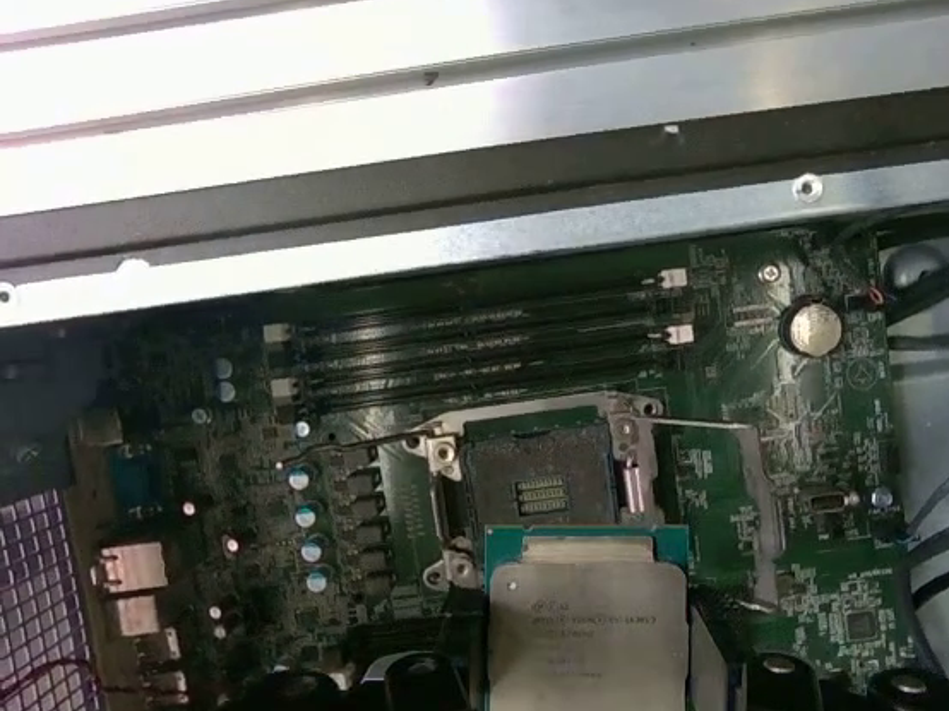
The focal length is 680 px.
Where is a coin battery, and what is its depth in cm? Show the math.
Location: (812, 329)
Endpoints: (780, 323), (843, 332)
Apparent size = sqrt((843 - 780)^2 + (332 - 323)^2) = 64 px
Physical size ≈ 2.4 cm
Distance = focal length * physical size / apparent size = 680 * 2.4 / 64 = 25.5 cm
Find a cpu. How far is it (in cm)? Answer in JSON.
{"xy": [588, 645], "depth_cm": 14.8}
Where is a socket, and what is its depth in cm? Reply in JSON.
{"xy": [540, 482], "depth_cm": 27.1}
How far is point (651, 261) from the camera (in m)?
0.268
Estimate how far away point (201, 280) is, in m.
0.117
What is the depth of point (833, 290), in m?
0.268
